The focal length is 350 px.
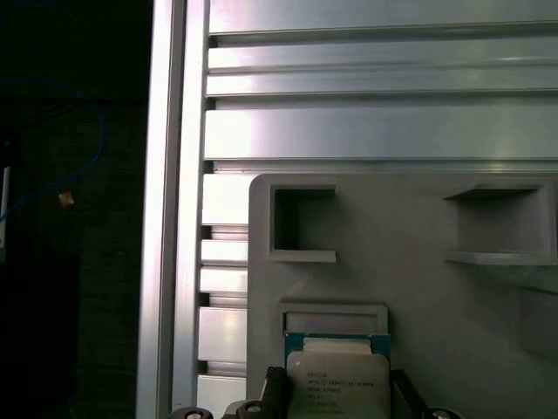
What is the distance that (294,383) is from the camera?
0.402 ft

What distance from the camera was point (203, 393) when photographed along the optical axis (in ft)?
0.654

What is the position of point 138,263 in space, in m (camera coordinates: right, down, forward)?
(-0.426, 0.149, 1.035)

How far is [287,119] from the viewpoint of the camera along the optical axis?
0.206 metres

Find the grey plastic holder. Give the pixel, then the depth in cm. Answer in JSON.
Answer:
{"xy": [392, 227], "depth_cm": 19.0}

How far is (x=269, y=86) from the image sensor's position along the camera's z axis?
0.209 m

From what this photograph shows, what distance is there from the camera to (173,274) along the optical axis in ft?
0.687

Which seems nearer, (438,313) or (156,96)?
(438,313)

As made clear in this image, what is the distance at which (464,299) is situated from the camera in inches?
7.21

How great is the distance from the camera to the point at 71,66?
1.111 metres

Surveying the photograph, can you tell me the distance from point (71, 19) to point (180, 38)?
122.3cm

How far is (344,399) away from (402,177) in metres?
0.120

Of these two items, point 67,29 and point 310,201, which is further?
point 67,29

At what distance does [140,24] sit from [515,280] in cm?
126.4

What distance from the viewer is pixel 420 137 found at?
19.7 centimetres

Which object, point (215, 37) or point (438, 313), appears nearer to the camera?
point (438, 313)

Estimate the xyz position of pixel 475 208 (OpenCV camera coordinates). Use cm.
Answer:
(10.6, -0.3, 18.5)

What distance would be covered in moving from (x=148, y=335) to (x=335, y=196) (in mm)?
137
